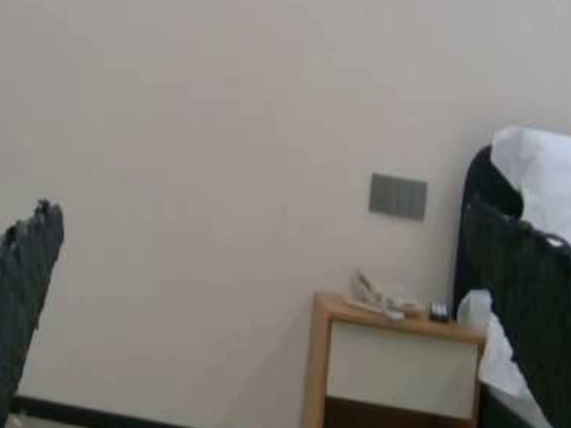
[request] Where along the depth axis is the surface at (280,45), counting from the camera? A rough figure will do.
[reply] Somewhere near 1.54m.
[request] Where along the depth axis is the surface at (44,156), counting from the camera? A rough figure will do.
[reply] Somewhere near 1.49m.
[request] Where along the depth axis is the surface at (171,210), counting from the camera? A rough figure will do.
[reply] Somewhere near 1.52m.
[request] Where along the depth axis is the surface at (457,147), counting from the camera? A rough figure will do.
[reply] Somewhere near 1.59m.
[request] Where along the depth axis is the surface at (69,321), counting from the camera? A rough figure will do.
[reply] Somewhere near 1.50m.
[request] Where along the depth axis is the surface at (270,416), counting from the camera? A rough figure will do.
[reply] Somewhere near 1.55m.
